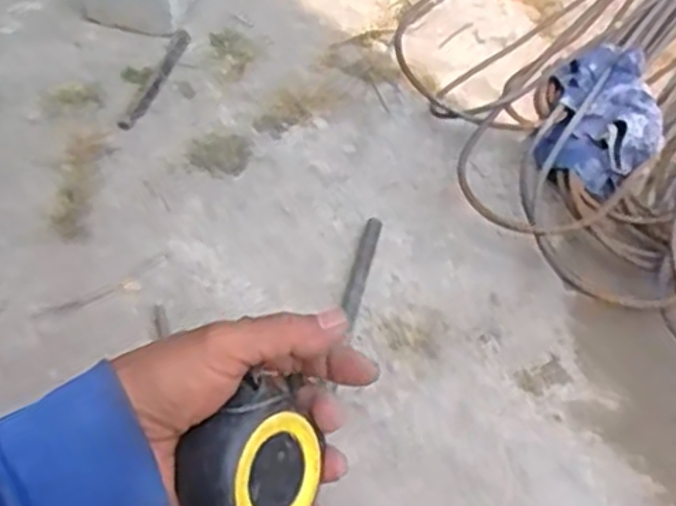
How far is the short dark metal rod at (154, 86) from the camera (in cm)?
126.4
